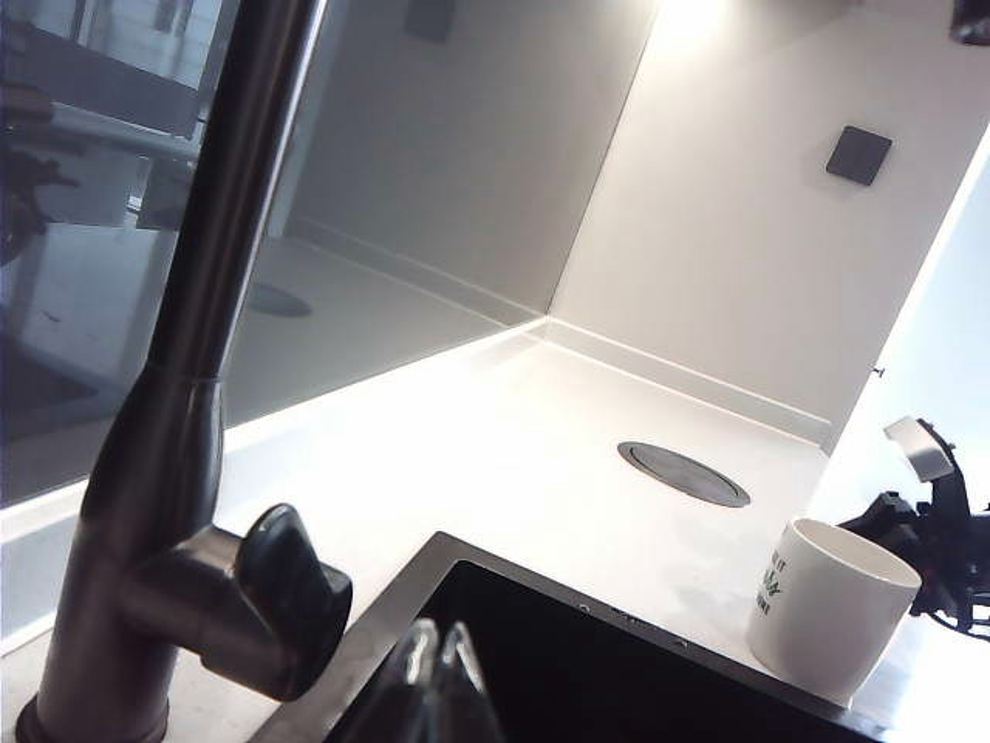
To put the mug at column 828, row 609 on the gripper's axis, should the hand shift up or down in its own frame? down
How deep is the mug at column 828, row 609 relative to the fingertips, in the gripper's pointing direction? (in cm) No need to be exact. approximately 26 cm
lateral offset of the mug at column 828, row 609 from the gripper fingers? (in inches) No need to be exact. 8 in right
